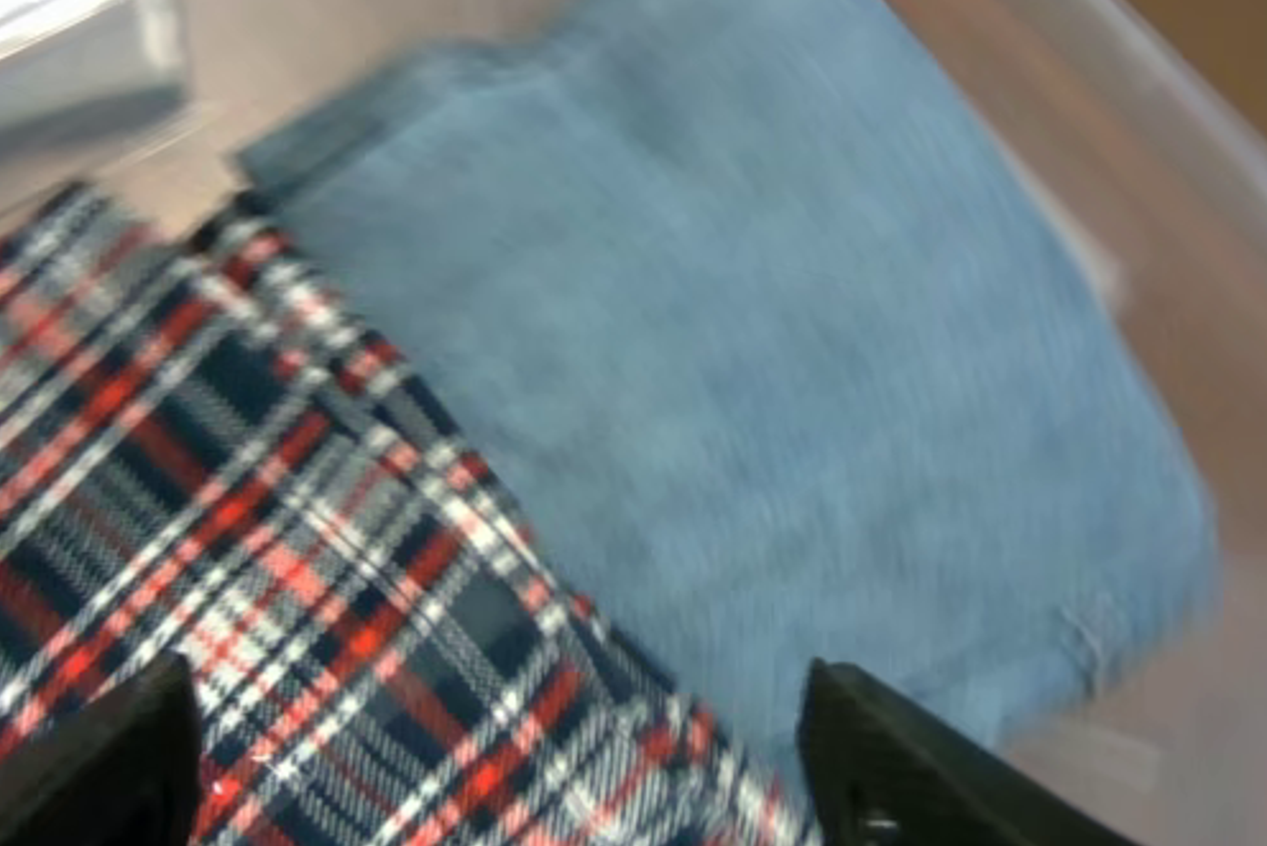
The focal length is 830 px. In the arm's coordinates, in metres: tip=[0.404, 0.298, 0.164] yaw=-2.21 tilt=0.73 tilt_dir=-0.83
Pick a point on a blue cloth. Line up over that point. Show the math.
Blue cloth: pixel (678, 226)
Where the gripper would land: (462, 672)
Error right in the picture ≈ 0.052 m
Error up in the picture ≈ 0.106 m
Picture right, in the arm's axes = (cos(yaw), sin(yaw)) = (cos(-2.21), sin(-2.21)) = (-0.597, -0.803)
Picture up, in the arm's axes = (-sin(yaw), cos(yaw)) = (0.803, -0.597)
Move = error right × picture right + error up × picture up = 0.052 × (-0.597, -0.803) + 0.106 × (0.803, -0.597) = (0.054, -0.105) m
Target = tip + move = (0.404, 0.298) + (0.054, -0.105) = (0.458, 0.193) m
Distance to move = √(0.054² + (-0.105)²) = 0.118 m
Lined up before moving (within 0.02 m)? 0.118 ≥ 0.02, so no
